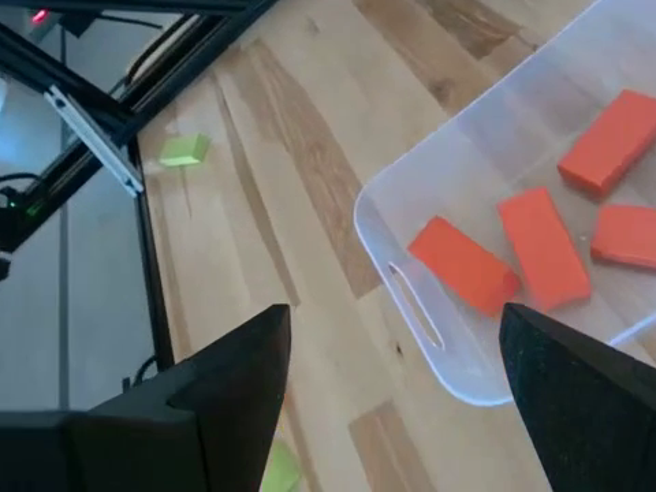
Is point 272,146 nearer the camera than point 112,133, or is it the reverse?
Point 272,146, by the look of it.
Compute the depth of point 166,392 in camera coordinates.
Its depth is about 6.5 cm.
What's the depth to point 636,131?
24.1 cm, roughly.
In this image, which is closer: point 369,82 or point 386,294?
Point 386,294 is closer to the camera.
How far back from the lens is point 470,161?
Point 470,161 sits about 28.6 cm away.
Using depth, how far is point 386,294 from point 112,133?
approx 47.2 cm
